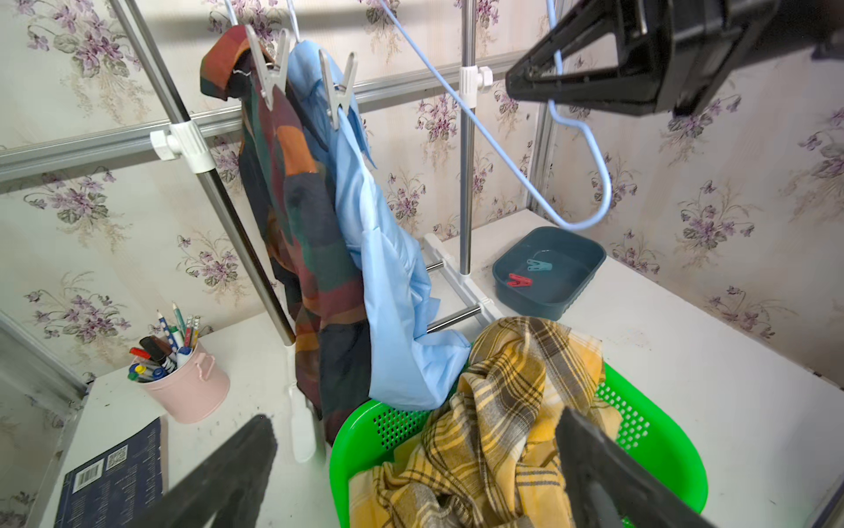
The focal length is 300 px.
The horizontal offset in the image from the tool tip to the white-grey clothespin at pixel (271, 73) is 0.11 m to the left.
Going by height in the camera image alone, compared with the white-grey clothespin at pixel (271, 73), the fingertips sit lower.
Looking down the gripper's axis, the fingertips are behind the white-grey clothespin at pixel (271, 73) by 0.21 m.
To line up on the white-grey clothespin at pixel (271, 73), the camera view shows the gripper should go up.
